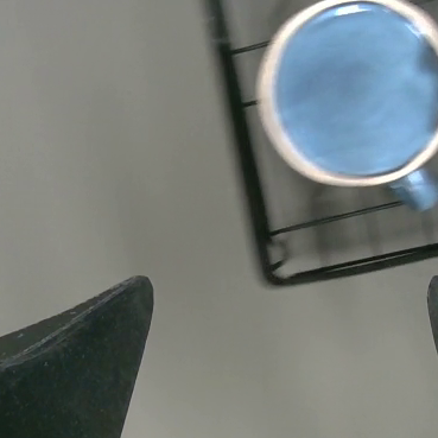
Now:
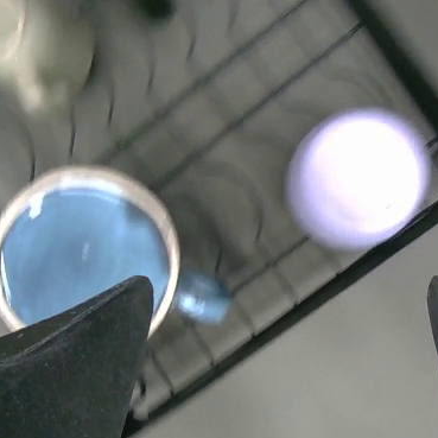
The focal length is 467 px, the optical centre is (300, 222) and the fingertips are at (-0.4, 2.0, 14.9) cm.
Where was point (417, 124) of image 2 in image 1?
out of view
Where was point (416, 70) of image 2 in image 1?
out of view
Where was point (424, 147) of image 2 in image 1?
out of view
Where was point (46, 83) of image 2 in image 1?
out of view
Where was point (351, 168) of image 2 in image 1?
out of view
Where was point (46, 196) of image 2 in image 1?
[361, 3]
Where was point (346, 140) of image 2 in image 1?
out of view
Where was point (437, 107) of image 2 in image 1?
out of view
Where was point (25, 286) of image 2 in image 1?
[290, 88]
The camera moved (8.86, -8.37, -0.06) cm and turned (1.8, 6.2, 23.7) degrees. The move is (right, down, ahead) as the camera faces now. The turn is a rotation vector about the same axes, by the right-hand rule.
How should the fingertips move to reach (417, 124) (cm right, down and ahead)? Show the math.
In image 1: out of view, so can't triangulate
Depth by eye ≈ 31.7 cm
Right of the camera = (x - centre x) × depth / focal length = (417 - 300) × 31.7 / 467 = 7.9 cm
Down from the camera = (y - centre y) × depth / focal length = (124 - 222) × 31.7 / 467 = -6.7 cm
From the fingertips = (right, down, depth) - fingertips = (7.9, -6.7, 31.7) - (-0.4, 2.0, 14.9) = (8.3, -8.7, 16.8) cm
Would the fingertips close on that exact spot? no
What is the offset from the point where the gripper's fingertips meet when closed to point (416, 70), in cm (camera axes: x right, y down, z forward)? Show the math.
In image 1: out of view, so can't triangulate
Depth by eye ≈ 28.5 cm
Right of the camera = (x - centre x) × depth / focal length = (416 - 300) × 28.5 / 467 = 7.1 cm
Down from the camera = (y - centre y) × depth / focal length = (70 - 222) × 28.5 / 467 = -9.3 cm
From the fingertips = (right, down, depth) - fingertips = (7.1, -9.3, 28.5) - (-0.4, 2.0, 14.9) = (7.5, -11.3, 13.6) cm
Would the fingertips close on that exact spot? no
